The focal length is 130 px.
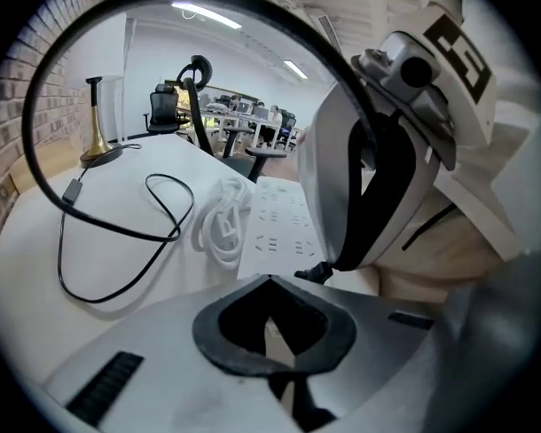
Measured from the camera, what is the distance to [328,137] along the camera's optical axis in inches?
2.71

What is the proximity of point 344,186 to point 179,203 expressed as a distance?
0.211m

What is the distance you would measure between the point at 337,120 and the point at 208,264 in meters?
0.167

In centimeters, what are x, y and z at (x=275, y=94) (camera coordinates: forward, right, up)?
(332.3, 17.5, 387.3)

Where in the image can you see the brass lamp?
(98,148)

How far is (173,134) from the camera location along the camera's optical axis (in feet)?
1.401

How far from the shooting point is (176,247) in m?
0.131

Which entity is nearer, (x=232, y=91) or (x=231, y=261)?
(x=231, y=261)

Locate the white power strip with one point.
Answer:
(280,221)

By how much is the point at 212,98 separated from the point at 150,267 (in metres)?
4.514

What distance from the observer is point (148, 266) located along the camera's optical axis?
102mm

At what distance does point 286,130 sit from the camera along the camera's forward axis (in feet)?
11.288

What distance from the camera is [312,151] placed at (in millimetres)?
73

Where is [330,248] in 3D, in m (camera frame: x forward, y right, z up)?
(0.082, 0.039, -0.021)

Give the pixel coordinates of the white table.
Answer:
(37, 255)

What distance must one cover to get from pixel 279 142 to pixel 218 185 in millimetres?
3955

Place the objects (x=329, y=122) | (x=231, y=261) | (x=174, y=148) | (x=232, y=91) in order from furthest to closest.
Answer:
(x=232, y=91), (x=174, y=148), (x=231, y=261), (x=329, y=122)

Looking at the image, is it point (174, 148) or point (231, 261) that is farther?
point (174, 148)

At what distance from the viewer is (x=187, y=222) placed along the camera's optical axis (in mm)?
160

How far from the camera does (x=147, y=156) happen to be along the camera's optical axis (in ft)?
0.816
